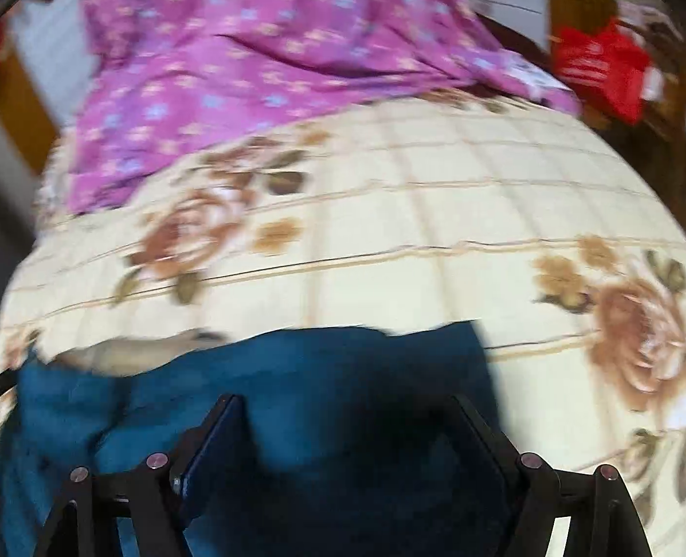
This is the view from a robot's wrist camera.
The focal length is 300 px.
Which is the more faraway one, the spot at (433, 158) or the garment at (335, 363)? spot at (433, 158)
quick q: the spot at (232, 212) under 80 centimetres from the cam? yep
